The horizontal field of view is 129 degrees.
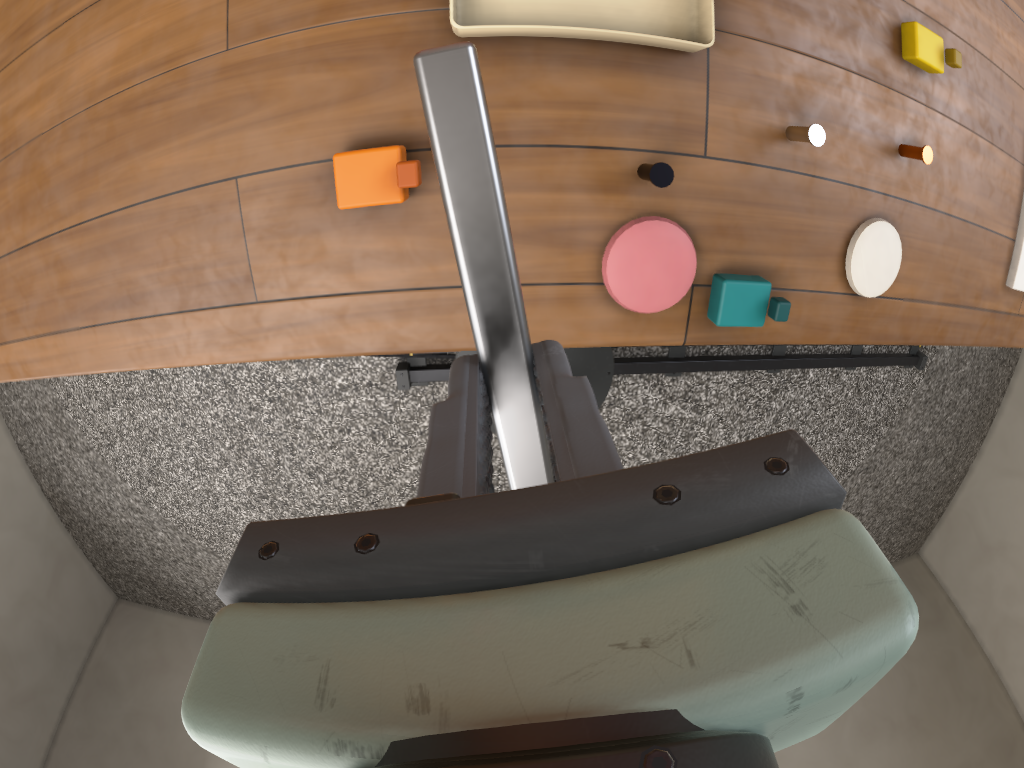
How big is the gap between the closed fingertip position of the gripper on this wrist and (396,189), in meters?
0.258

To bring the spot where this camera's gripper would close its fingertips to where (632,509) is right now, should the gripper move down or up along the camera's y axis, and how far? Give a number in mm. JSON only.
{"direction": "down", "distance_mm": 24}

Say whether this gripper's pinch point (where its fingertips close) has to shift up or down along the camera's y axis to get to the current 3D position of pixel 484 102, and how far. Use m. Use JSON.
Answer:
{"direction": "up", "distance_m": 0.074}

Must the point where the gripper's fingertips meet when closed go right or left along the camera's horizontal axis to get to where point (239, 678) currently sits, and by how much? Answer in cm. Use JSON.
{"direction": "left", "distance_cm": 3.9}

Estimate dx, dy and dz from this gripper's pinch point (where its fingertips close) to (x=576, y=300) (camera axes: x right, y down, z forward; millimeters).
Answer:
(63, -76, 269)

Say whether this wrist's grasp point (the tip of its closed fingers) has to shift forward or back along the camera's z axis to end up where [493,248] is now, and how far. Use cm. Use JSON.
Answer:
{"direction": "back", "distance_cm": 3.4}

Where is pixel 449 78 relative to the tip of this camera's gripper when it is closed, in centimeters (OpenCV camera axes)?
(-1.6, -7.9, -5.9)

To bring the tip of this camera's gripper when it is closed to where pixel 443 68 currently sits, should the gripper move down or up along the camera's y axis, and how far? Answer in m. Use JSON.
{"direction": "up", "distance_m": 0.082}

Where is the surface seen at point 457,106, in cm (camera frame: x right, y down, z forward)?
(-1.5, -7.6, 10.9)

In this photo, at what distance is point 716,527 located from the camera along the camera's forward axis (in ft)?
0.200

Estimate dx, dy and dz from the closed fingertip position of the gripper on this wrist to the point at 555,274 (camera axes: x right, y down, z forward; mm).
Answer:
(42, -99, 255)

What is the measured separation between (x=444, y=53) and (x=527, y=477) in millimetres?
147

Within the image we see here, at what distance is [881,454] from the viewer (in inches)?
69.49

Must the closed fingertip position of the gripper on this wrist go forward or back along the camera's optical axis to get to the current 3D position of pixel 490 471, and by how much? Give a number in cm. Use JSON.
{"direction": "back", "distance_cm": 3.9}

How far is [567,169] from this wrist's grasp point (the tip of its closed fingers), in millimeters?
282

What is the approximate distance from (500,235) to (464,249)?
0.037ft

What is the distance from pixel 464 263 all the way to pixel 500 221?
0.016m

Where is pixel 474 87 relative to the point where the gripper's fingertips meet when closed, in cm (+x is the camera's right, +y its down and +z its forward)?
(-1.0, -7.7, -5.7)

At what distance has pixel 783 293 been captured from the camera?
436 millimetres

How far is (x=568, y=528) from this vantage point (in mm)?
68
